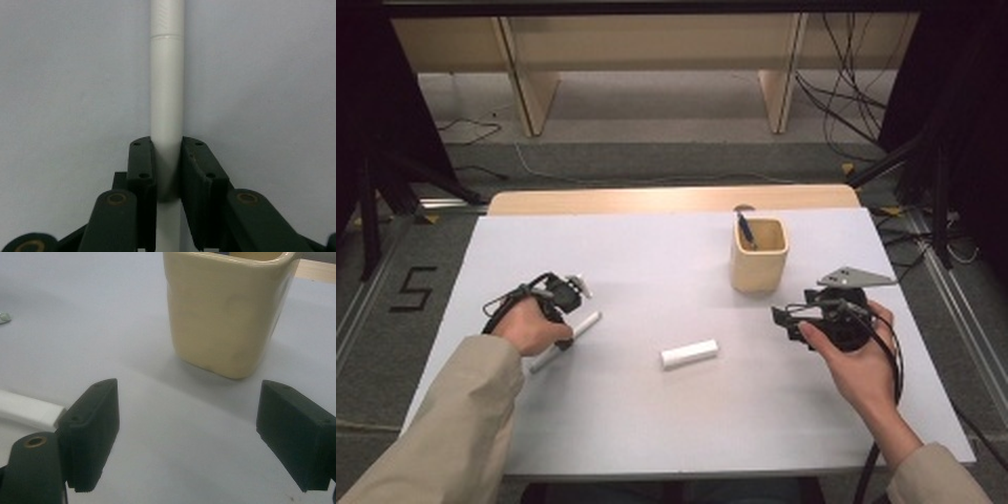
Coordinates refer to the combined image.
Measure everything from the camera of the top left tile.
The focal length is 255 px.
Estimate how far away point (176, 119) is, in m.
0.088
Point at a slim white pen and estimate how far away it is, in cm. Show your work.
Position in the image: (166, 88)
Endpoints: (151, 140), (180, 140)
Size in pixels = 180 - 151 = 29 px
Actual size ≈ 1.0 cm
Distance = focal length * actual size / size in pixels = 255 * 1.0 / 29 = 8.8 cm
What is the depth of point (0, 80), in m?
0.116
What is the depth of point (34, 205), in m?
0.124
